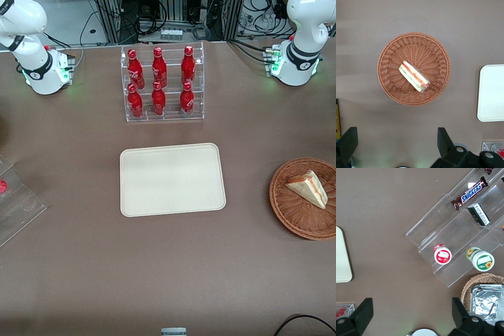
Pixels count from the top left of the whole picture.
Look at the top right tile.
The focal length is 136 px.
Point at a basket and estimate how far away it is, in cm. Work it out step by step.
Position in the image: (390, 87)
Edge pixels: (377, 68), (450, 68)
Apparent size = 450 - 377 = 73 px
Real size ≈ 29.1 cm
Distance = focal length * real size / apparent size = 136 * 29.1 / 73 = 54.2 cm
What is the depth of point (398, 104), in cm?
62.7
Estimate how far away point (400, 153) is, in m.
0.68
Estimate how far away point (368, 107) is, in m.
0.63
